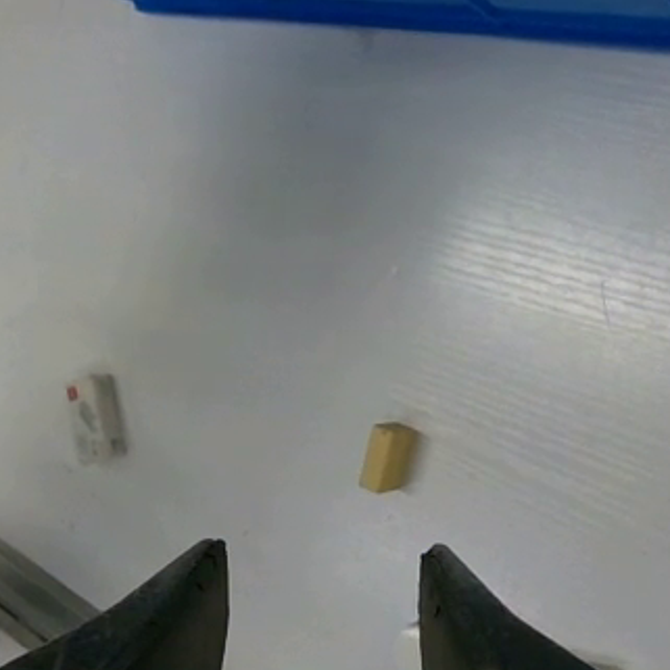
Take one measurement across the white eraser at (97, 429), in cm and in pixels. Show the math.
Actual size ≈ 5.7 cm
Edge pixels: (89, 374), (103, 462)
Size in the image = √((103 - 89)² + (462 - 374)²) = 89 px
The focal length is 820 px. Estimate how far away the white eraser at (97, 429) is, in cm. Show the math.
Depth = focal length · actual size / size in the image = 820 · 5.7 / 89 = 52.5 cm
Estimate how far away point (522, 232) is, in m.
0.368
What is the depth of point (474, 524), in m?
0.395
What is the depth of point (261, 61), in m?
0.440
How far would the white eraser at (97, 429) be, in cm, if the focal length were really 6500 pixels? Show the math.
Depth = focal length · actual size / size in the image = 6500 · 5.7 / 89 = 416.3 cm
